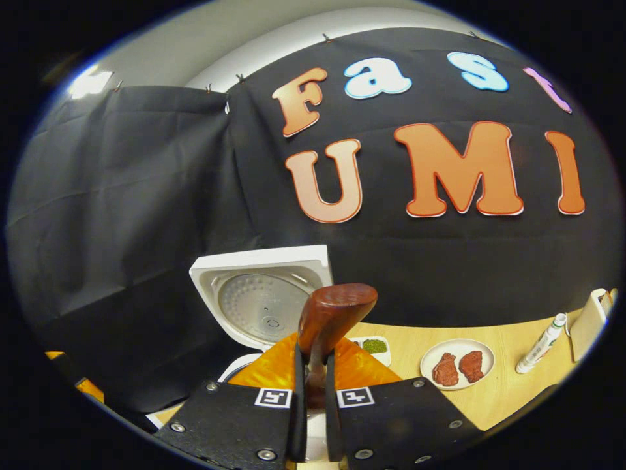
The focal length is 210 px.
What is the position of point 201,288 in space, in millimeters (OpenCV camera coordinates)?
(-179, 96, 293)

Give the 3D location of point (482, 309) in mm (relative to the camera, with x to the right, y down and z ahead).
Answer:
(554, 269, 468)

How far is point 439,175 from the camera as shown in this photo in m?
0.475

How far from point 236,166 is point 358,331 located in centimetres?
93.8

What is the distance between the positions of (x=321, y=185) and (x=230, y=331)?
0.551m

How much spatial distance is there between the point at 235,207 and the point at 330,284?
0.781m

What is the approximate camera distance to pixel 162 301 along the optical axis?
27.89 inches

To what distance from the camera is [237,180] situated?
901mm

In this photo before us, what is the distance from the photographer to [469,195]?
44.4 centimetres

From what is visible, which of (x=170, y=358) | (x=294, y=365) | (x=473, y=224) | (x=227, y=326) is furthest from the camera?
(x=170, y=358)

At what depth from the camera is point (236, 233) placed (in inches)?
36.08

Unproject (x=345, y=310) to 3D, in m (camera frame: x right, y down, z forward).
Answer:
(0.013, 0.035, 0.080)

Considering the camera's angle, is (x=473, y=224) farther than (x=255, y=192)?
No

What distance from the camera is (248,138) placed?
0.799 meters

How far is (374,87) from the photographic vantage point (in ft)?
1.550

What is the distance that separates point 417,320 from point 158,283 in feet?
3.402

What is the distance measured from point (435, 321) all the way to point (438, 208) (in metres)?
0.431

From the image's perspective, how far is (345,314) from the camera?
0.268 feet

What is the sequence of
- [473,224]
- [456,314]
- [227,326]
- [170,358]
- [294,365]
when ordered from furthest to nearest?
[170,358] > [456,314] > [473,224] > [227,326] > [294,365]

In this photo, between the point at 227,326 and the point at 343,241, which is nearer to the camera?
the point at 227,326

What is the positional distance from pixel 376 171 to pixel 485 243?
407 mm

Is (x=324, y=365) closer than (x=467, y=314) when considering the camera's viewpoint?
Yes

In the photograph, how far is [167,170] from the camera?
726 millimetres
